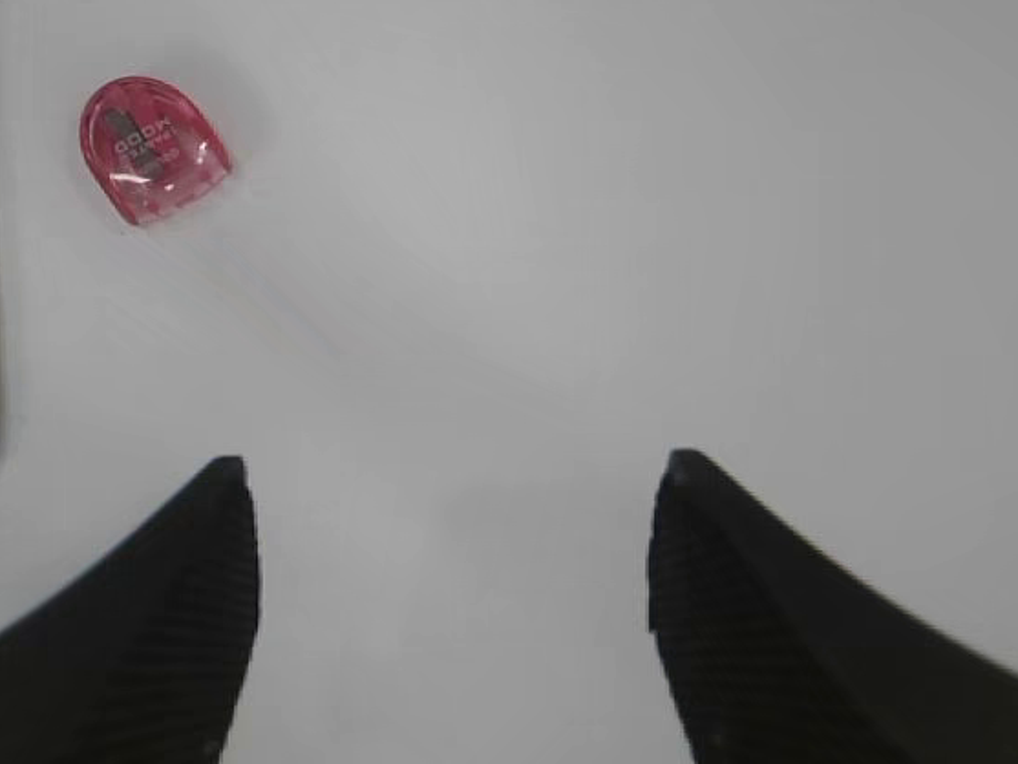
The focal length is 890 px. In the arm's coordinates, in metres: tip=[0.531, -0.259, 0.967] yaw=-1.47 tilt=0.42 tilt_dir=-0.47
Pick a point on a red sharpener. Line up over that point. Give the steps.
Red sharpener: pixel (152, 152)
Going straight down, the gripper lands at: (313, 325)
Error right in the picture ≈ -0.048 m
Error up in the picture ≈ 0.055 m
Picture right, in the arm's axes = (cos(yaw), sin(yaw)) = (cos(-1.47), sin(-1.47)) = (0.101, -0.995)
Picture up, in the arm's axes = (-sin(yaw), cos(yaw)) = (0.995, 0.101)
Move = error right × picture right + error up × picture up = -0.048 × (0.101, -0.995) + 0.055 × (0.995, 0.101) = (0.050, 0.053) m
Goal = tip + move = (0.531, -0.259) + (0.050, 0.053) = (0.581, -0.206) m
Distance to move = √(0.050² + 0.053²) = 0.073 m
Lined up before moving (within 0.02 m)? 0.073 ≥ 0.02, so no
